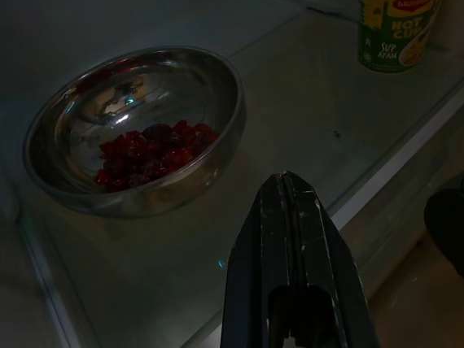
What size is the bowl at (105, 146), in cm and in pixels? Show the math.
Actual size ≈ 16.2 cm
Edges: (28, 172), (243, 100)
Size in pixels = √((243 − 28)² + (172 − 100)²) = 227 px
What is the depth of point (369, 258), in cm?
39.9
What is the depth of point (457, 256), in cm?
27.5
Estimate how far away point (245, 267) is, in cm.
7.2
